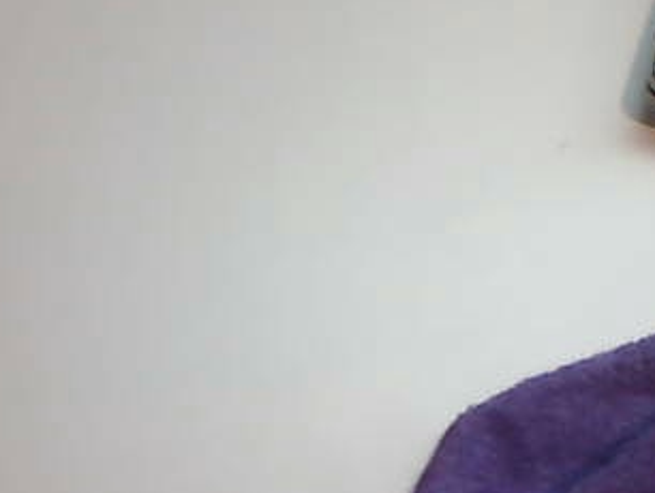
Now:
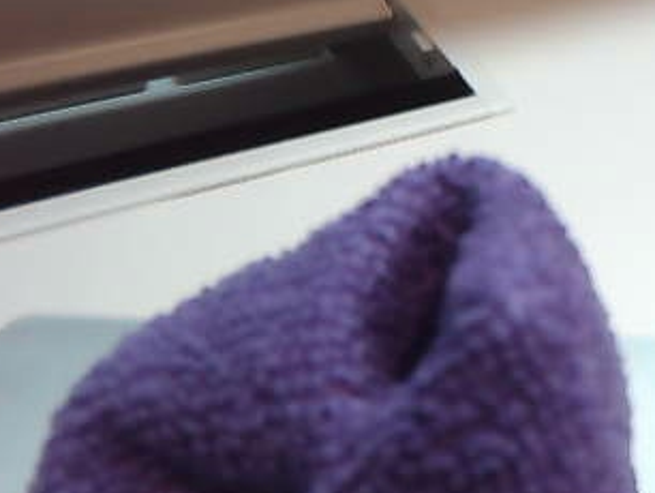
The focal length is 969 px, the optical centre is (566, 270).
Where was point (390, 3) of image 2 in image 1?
out of view
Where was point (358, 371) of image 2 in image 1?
moved
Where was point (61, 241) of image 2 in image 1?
out of view
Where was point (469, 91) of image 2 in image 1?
out of view
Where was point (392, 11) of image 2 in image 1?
out of view
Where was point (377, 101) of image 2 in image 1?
out of view
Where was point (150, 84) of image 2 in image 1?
out of view
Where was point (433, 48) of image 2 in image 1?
out of view
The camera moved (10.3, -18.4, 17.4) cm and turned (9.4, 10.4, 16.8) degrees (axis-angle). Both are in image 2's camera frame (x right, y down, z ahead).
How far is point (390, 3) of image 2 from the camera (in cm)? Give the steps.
In image 1: out of view, so can't triangulate
Estimated depth ~ 45.3 cm
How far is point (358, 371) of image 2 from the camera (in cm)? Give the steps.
In image 1: it moved, so can't triangulate
Estimated depth ~ 8.0 cm
